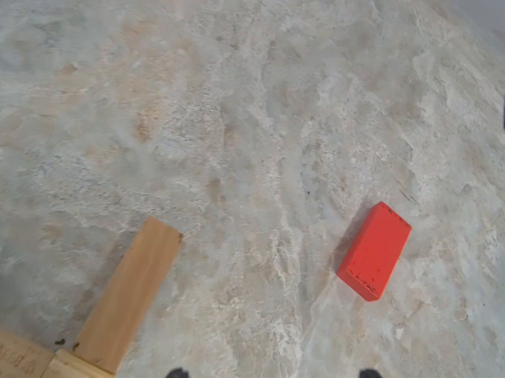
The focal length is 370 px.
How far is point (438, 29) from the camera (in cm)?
39.4
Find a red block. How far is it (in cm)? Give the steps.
Location: (372, 257)
Edge pixels: (355, 290), (397, 214)
Span in pixels = sqrt((397 - 355)^2 + (290 - 214)^2) = 87 px
Real span ≈ 6.2 cm
Depth = focal length * real span / span in pixels = 370 * 6.2 / 87 = 26.4 cm
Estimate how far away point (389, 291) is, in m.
0.27
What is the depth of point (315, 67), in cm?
31.9
